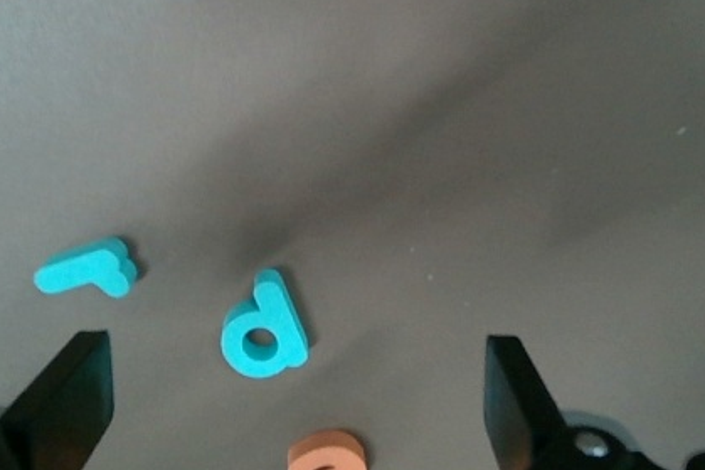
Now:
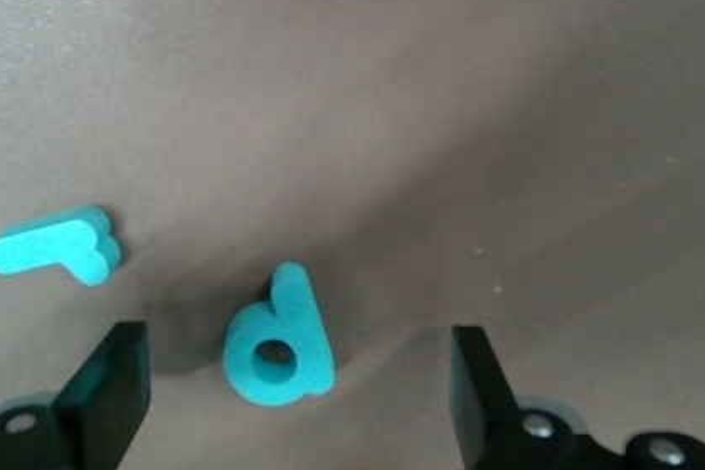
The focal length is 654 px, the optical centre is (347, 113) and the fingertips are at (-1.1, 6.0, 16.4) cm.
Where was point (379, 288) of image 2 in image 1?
[340, 284]
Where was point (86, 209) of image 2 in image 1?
[109, 240]
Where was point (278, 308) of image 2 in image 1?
[260, 304]
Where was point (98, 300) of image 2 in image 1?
[122, 307]
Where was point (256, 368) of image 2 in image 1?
[246, 349]
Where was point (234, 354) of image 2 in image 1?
[229, 340]
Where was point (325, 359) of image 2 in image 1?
[300, 340]
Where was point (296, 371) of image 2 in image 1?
[278, 350]
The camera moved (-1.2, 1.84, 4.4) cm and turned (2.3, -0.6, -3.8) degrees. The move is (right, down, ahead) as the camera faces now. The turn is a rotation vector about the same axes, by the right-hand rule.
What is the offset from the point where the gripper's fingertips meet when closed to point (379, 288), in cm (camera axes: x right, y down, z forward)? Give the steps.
In image 1: (340, 284)
Lens distortion: small
Corrected for the turn = (340, 284) rotated by (-2.3, 0.6, 3.8) degrees = (334, 312)
Parallax in x = 334 − 379 = -45 px
Pixels from centre = 334 − 347 = -13 px
Depth = (focal length × move right − pixels from centre × move ahead) ÷ parallax = (654 × (-1.2) − (-13) × 4.4) ÷ (-45) = (-784.8 − (-57.2)) ÷ (-45) = -727.6 ÷ (-45) = 16.2 cm
Right of the camera = (x − centre x) × depth ÷ focal length = (379 − 347) × 16.2 ÷ 654 = 0.8 cm
Down from the camera = (y − centre y) × depth ÷ focal length = (288 − 113) × 16.2 ÷ 654 = 4.3 cm
Offset = (right, down, depth) − fingertips = (0.8, 4.3, 16.2) − (-1.1, 6.0, 16.4) = (1.9, -1.7, -0.2) cm
Would the fingertips close on that exact spot? maybe
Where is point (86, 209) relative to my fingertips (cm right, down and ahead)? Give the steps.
In image 1: (109, 240)
Lens distortion: small
Corrected for the turn = (109, 240) rotated by (-2.3, 0.6, 3.8) degrees = (106, 251)
Parallax in y = 251 − 209 = 42 px
Pixels from centre = 251 − 113 = 138 px
Depth = (focal length × move down − pixels from centre × move ahead) ÷ parallax = (654 × 1.84 − 138 × 4.4) ÷ 42 = (1203.36 − 607.2) ÷ 42 = 596.16 ÷ 42 = 14.2 cm
Right of the camera = (x − centre x) × depth ÷ focal length = (86 − 347) × 14.2 ÷ 654 = -5.7 cm
Down from the camera = (y − centre y) × depth ÷ focal length = (209 − 113) × 14.2 ÷ 654 = 2.1 cm
Offset = (right, down, depth) − fingertips = (-5.7, 2.1, 14.2) − (-1.1, 6.0, 16.4) = (-4.6, -3.9, -2.2) cm
Would the fingertips close on that exact spot? no
